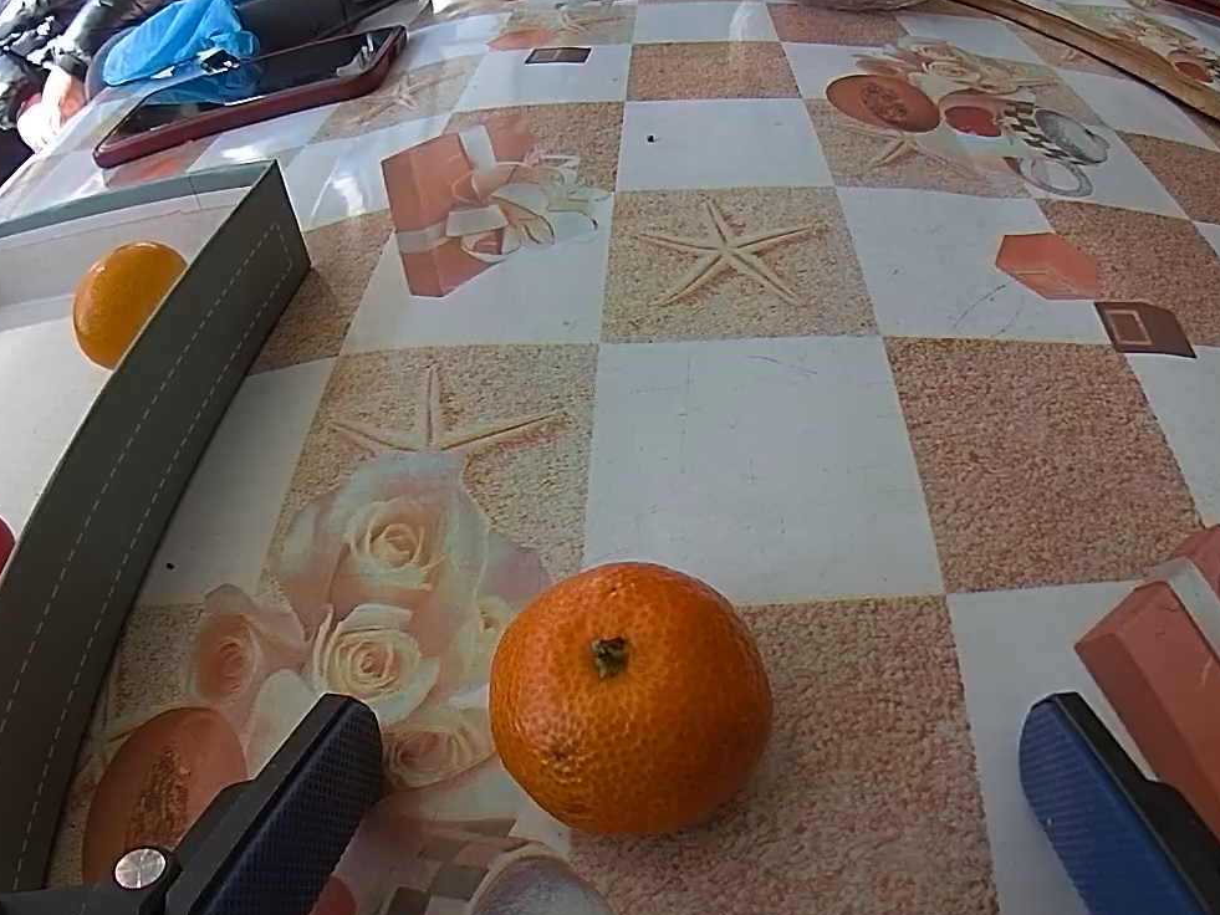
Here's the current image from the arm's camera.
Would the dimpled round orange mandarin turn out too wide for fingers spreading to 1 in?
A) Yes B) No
A
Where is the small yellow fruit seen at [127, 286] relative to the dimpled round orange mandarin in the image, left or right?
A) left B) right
A
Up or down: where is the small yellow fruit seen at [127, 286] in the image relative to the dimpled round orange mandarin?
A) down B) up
B
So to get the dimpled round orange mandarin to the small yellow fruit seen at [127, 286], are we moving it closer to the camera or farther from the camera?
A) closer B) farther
B
